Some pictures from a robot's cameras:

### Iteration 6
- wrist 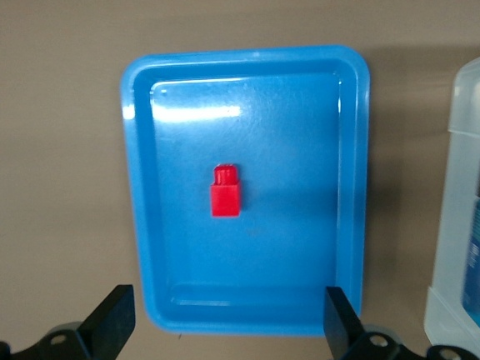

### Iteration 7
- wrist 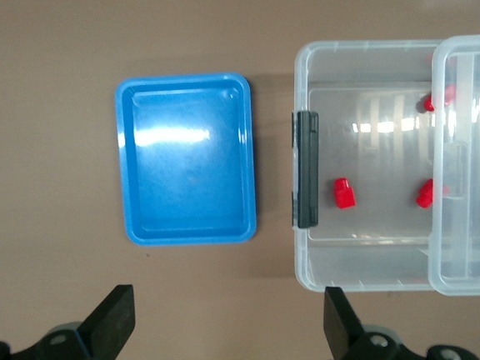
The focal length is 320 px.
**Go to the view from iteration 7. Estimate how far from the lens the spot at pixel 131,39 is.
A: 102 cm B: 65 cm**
B

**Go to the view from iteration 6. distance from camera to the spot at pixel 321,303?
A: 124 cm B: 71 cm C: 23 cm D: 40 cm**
D

